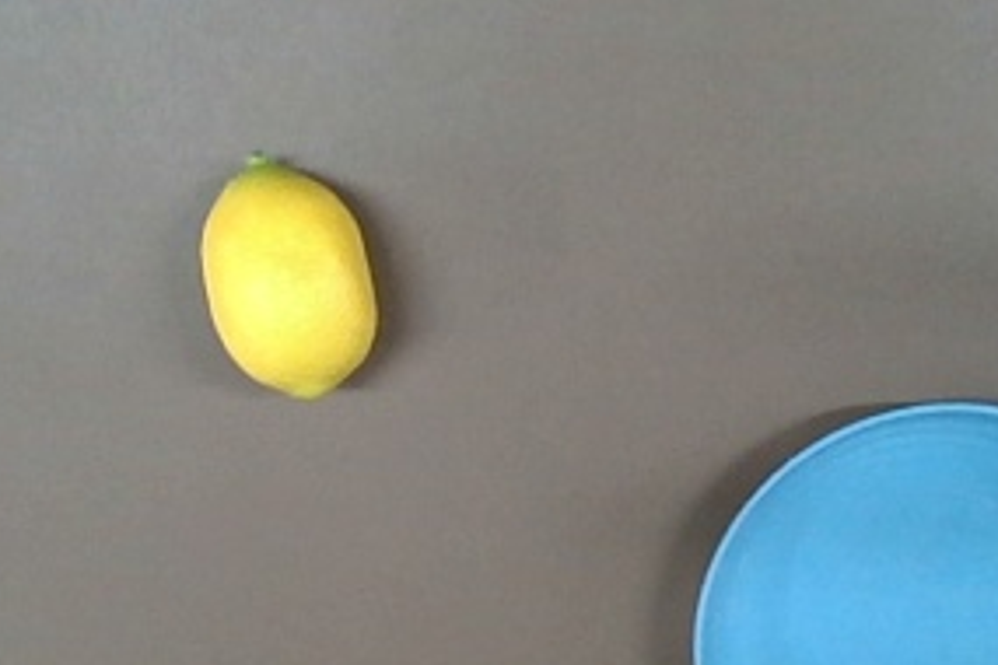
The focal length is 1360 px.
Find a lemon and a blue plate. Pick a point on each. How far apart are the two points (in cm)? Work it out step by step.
Lemon: at (281, 243), depth ≈ 49.1 cm
Blue plate: at (936, 603), depth ≈ 57.0 cm
Gap in the image plane ≈ 29.6 cm
Depth gap = 57.0 - 49.1 = 7.9 cm
Straight-line distance = √(gap in the image plane² + depth gap²) = √(29.6² + 7.9²) = 30.6 cm
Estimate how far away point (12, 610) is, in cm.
58.4
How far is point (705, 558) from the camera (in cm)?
57.3
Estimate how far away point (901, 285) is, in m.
0.545
